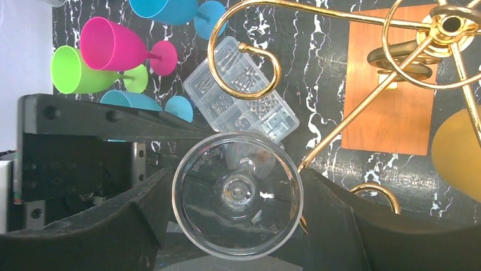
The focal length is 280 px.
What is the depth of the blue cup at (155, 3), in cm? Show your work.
True size ≈ 10.1 cm
Opposite edges: (129, 3), (197, 3)
Size in the image = 197 - 129 = 68 px
Depth = focal length · true size / size in the image = 280 · 10.1 / 68 = 41.6 cm
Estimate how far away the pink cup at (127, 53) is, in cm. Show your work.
True size ≈ 18.1 cm
Opposite edges: (80, 36), (173, 71)
Size in the image = √((173 - 80)² + (71 - 36)²) = 99 px
Depth = focal length · true size / size in the image = 280 · 18.1 / 99 = 51.2 cm
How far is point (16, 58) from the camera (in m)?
0.729
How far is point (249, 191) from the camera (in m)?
0.153
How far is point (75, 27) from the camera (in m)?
0.698
